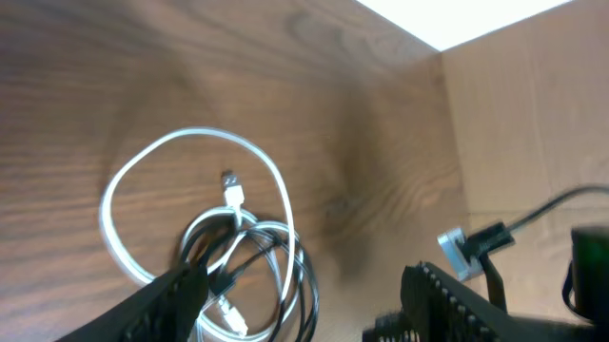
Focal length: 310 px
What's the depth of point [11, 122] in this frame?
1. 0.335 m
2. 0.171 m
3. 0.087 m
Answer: 2. 0.171 m
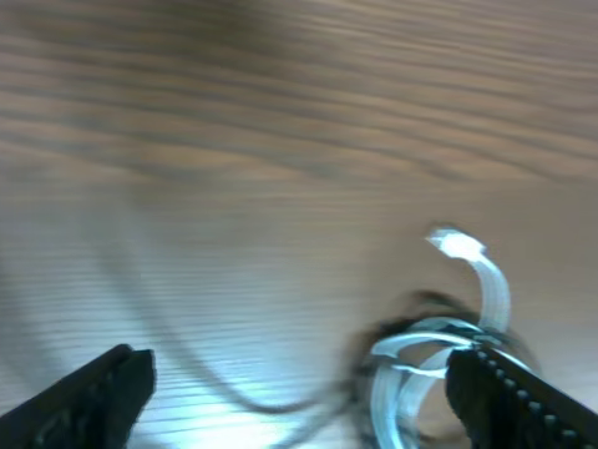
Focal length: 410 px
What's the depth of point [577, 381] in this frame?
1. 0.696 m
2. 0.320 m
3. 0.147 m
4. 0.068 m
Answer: 2. 0.320 m
